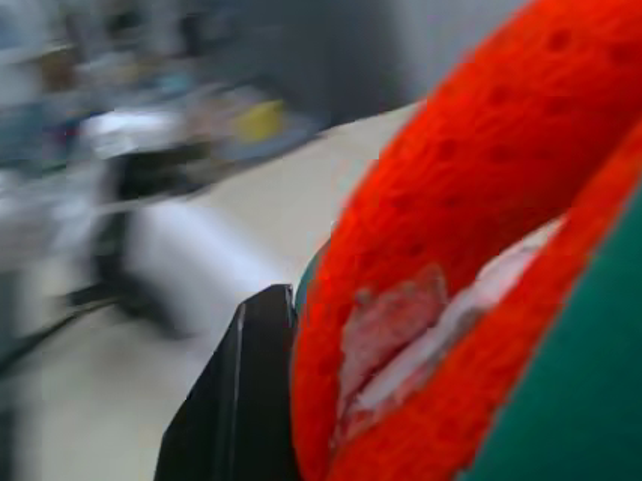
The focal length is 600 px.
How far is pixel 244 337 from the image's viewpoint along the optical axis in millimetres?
71

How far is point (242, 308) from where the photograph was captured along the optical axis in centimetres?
8.2

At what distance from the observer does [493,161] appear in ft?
0.18

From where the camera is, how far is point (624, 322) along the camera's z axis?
0.04m

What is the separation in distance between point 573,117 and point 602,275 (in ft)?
0.05

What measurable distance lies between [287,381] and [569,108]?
0.122 feet

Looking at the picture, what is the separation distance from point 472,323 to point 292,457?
0.071ft

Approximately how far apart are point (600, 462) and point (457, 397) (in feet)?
0.04

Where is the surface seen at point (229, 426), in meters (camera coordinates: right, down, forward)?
(-0.009, 0.019, 0.059)

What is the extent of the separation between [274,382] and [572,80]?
0.04 meters

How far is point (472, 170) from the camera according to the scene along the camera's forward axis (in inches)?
2.15

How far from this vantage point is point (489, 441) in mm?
46

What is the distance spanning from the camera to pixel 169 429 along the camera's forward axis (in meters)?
0.07

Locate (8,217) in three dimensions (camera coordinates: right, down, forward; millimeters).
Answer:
(-218, -17, 398)

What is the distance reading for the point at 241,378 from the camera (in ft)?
0.21

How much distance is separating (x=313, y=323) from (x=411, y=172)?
0.057ft

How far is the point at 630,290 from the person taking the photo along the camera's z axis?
4.2 cm

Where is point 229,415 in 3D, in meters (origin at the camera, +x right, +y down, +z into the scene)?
(-0.009, 0.018, 0.060)
